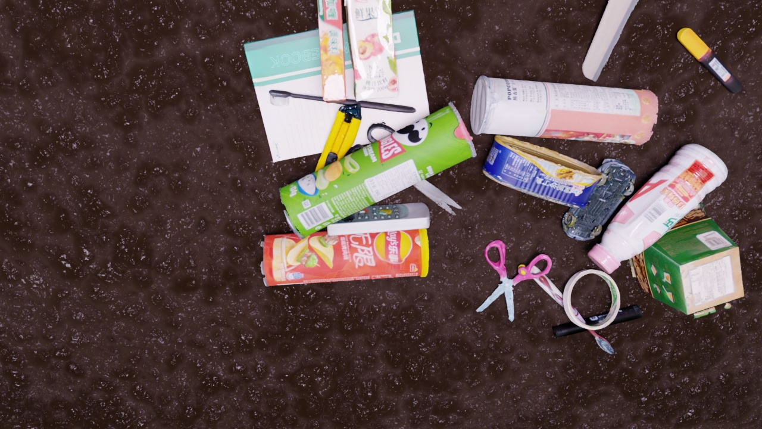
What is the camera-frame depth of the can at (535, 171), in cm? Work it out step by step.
Edges: (488, 154), (594, 189)
Real size parallel to the image plane ≈ 14.4 cm
Size in the image = √((594 − 488)² + (189 − 154)²) = 112 px
Focal length ≈ 550 px
Depth = focal length × real size / size in the image = 550 × 14.4 / 112 = 70.7 cm
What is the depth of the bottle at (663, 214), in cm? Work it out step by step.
Edges: (599, 267), (714, 153)
Real size parallel to the image plane ≈ 21.5 cm
Size in the image = √((714 − 599)² + (267 − 153)²) = 162 px
Depth = focal length × real size / size in the image = 550 × 21.5 / 162 = 73.0 cm
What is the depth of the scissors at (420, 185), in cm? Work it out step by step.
Edges: (355, 145), (461, 208)
Real size parallel to the image plane ≈ 16.3 cm
Size in the image = √((461 − 355)² + (208 − 145)²) = 123 px
Depth = focal length × real size / size in the image = 550 × 16.3 / 123 = 72.9 cm
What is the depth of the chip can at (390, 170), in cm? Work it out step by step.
Edges: (285, 216), (466, 127)
Real size parallel to the image plane ≈ 24.3 cm
Size in the image = √((466 − 285)² + (216 − 127)²) = 202 px
Depth = focal length × real size / size in the image = 550 × 24.3 / 202 = 66.2 cm
